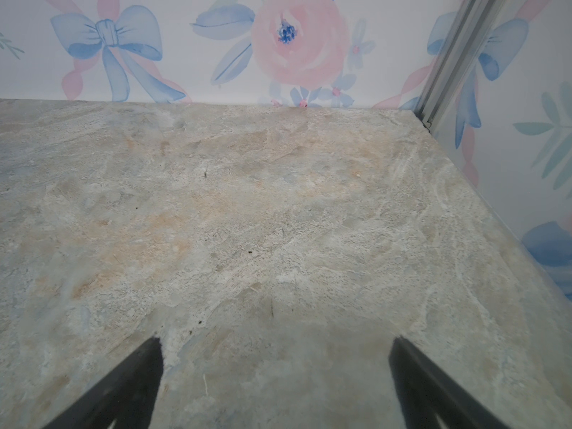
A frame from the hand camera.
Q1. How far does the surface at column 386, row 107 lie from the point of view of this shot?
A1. 0.426 m

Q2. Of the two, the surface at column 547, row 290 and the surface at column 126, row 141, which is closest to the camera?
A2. The surface at column 547, row 290

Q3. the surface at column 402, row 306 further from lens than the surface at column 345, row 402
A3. Yes

